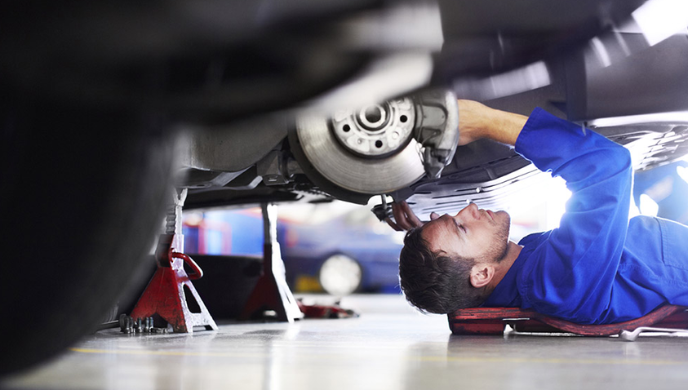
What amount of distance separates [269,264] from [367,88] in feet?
6.23

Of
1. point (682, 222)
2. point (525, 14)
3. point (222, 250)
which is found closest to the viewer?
point (525, 14)

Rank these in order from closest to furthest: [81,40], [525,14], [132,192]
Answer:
1. [81,40]
2. [525,14]
3. [132,192]

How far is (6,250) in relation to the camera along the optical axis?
1.60ft

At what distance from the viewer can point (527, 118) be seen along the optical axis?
139cm

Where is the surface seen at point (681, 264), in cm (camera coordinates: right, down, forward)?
(84, 17, 144)

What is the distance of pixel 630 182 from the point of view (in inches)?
53.1

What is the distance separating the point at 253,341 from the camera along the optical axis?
1.30 m

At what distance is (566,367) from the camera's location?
0.80 metres

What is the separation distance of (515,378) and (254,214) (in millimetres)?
4819

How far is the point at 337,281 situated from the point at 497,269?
4.00 meters

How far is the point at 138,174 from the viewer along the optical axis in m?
0.50

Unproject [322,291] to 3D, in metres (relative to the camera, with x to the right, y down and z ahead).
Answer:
(-0.21, 0.94, 5.57)

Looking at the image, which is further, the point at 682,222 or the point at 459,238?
the point at 682,222

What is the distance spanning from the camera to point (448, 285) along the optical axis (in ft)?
5.31

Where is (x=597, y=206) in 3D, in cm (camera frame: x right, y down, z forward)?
(59, 3, 134)

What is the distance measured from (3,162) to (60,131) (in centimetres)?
6

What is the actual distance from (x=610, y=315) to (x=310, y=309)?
1421 millimetres

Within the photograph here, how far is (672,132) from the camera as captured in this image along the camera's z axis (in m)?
1.44

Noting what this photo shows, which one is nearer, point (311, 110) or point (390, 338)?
point (311, 110)

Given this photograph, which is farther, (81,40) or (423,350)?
(423,350)

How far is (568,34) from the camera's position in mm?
457

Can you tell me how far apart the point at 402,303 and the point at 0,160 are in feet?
12.3
